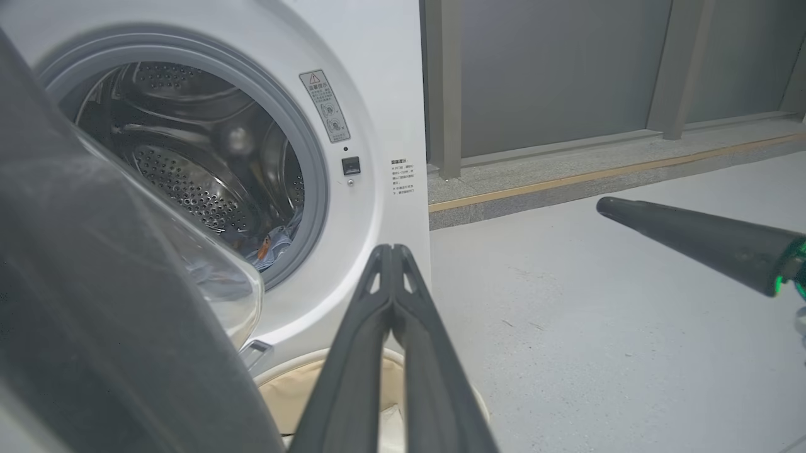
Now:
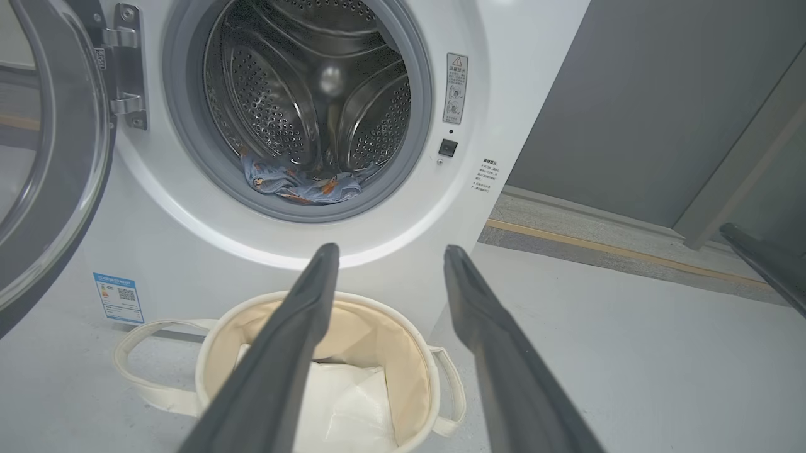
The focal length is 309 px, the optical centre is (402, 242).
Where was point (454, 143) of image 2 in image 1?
[355, 158]
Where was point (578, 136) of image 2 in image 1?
[515, 82]
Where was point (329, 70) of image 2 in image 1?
[232, 132]
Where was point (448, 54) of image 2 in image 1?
[300, 75]
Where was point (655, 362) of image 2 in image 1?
[680, 269]
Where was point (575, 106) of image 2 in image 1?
[498, 55]
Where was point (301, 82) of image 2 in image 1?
[211, 154]
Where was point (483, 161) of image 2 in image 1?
[392, 163]
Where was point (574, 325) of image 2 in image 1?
[585, 267]
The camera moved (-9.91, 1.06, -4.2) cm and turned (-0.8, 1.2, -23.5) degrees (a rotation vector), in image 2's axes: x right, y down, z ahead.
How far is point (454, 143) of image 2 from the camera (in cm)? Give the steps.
Same point in image 1: (355, 158)
Lens distortion: small
Corrected for the turn = (355, 158) rotated by (0.8, -1.2, 23.5) degrees = (387, 140)
Parallax in x = 387 - 454 = -67 px
Pixels from centre = 387 - 402 = -15 px
Depth = (focal length * move right - pixels from centre * move ahead) / parallax = (309 * (-9.91) - (-15) * (-4.2)) / (-67) = (-3062.19 - 63) / (-67) = -3125.19 / (-67) = 46.6 cm
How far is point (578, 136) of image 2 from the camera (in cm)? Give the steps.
Same point in image 1: (515, 82)
Lens distortion: small
Corrected for the turn = (515, 82) rotated by (0.8, -1.2, 23.5) degrees = (563, 135)
Parallax in x = 563 - 578 = -15 px
Pixels from centre = 563 - 402 = 161 px
Depth = (focal length * move right - pixels from centre * move ahead) / parallax = (309 * (-9.91) - 161 * (-4.2)) / (-15) = (-3062.19 - (-676.2)) / (-15) = -2385.99 / (-15) = 159.1 cm
